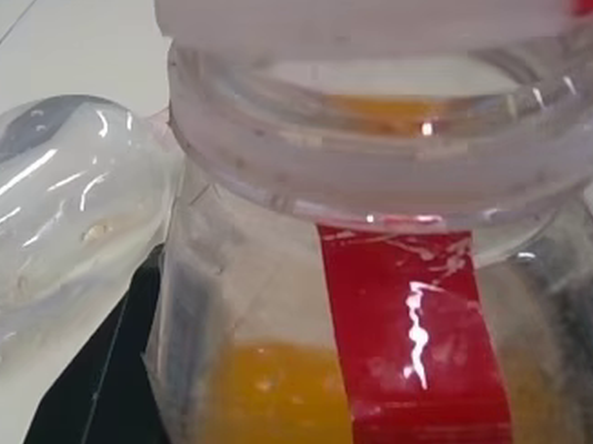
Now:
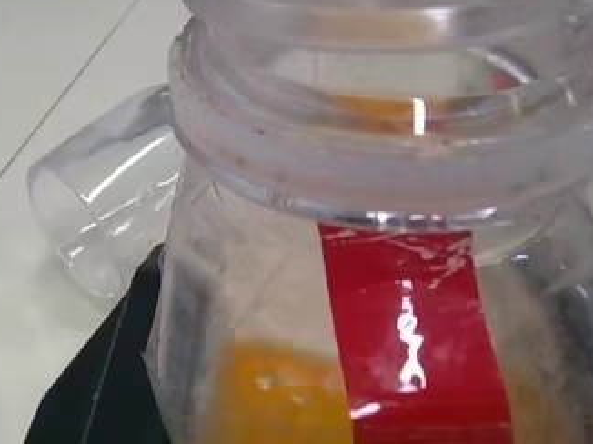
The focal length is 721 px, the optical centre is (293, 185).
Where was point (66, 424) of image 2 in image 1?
on the gripper
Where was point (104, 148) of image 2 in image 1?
out of view
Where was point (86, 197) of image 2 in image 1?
out of view
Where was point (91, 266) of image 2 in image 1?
out of view
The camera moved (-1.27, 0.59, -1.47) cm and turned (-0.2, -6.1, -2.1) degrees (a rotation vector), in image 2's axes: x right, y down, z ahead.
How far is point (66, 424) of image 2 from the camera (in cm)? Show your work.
Match in image 1: it moves with the camera, so can't triangulate
Depth ≈ 6.3 cm
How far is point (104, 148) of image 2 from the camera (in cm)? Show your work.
Match in image 1: out of view, so can't triangulate
Depth ≈ 25.1 cm
